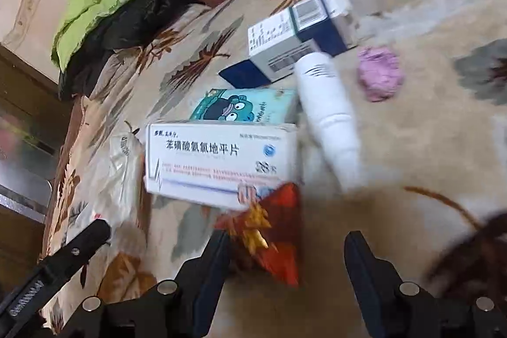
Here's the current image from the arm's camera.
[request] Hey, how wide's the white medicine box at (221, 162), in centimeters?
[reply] Approx. 5.2 cm.
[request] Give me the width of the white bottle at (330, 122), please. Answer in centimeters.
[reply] Approx. 2.7 cm.
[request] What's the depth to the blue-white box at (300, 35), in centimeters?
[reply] Approx. 17.1 cm.
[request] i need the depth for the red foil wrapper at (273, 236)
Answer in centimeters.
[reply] Approx. 10.9 cm.
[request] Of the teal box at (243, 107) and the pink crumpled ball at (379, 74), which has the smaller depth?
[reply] The pink crumpled ball.
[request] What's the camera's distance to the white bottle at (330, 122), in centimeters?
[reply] Approx. 14.1 cm.
